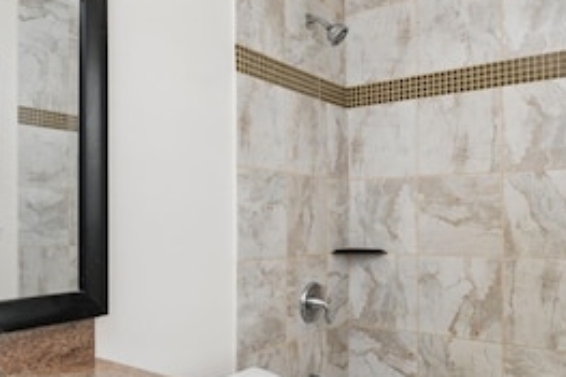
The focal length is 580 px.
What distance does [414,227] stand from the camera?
251 centimetres

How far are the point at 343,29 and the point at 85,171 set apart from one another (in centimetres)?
151

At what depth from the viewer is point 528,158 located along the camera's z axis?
2314 mm

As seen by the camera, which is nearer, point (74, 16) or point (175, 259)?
point (74, 16)

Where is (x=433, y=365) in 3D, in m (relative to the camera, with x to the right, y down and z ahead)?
(0.60, 0.73, 2.44)

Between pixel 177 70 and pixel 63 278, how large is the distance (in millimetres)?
763

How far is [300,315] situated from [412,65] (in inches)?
45.3

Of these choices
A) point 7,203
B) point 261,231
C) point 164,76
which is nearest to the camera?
point 7,203

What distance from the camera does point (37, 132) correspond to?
51.5 inches

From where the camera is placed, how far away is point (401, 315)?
252cm

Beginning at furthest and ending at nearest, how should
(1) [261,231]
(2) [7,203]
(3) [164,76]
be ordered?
(1) [261,231]
(3) [164,76]
(2) [7,203]

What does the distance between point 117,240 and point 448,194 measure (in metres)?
1.45

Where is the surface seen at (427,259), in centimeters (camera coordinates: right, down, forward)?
(57, 30, 249)

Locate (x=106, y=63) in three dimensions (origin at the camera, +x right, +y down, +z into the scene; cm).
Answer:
(-47, -33, 149)

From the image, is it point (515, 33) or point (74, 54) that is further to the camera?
point (515, 33)

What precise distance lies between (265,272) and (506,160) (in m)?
1.02

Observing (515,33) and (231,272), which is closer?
(231,272)

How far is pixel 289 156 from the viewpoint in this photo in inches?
90.2

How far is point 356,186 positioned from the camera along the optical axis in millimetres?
2665

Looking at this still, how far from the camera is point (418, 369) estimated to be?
2.47 m

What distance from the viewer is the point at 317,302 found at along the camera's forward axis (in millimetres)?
2329

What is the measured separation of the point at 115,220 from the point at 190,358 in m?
0.54

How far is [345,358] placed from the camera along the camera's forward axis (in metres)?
2.61
